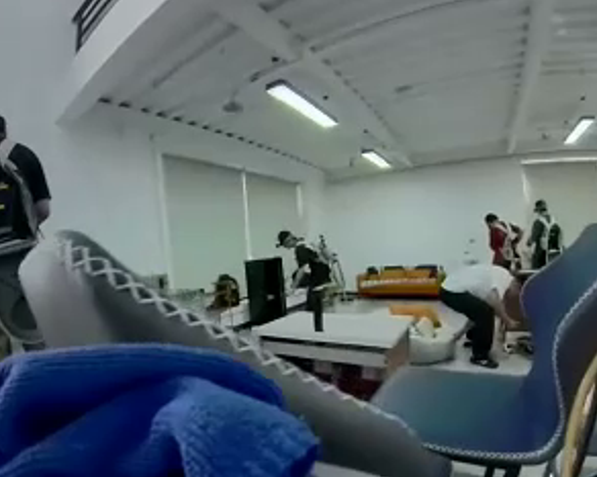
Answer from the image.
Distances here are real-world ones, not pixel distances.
Q: distance between point column 35, row 82 and point column 301, row 119? Answer: 3.14 meters.
Who's farther from the camera here, point column 301, row 119 or point column 138, row 269? Answer: Point column 301, row 119.
Give me the depth of point column 82, row 138. Answer: 2.72 meters.
How far would I have to move to get from point column 138, row 269 to point column 373, row 365 in a straight line? Answer: 2.95 meters.
Compute the norm of the vector from point column 119, row 406 to point column 82, row 138. Answer: 3.56 meters.
what depth is point column 362, row 152 at Answer: 4.89 meters.
How far away does point column 35, row 82 sit from the point where this was shot? Answer: 2.29 meters.
Between point column 373, row 365 and point column 119, row 406, which is further from where the shot was taken? Answer: Point column 373, row 365.
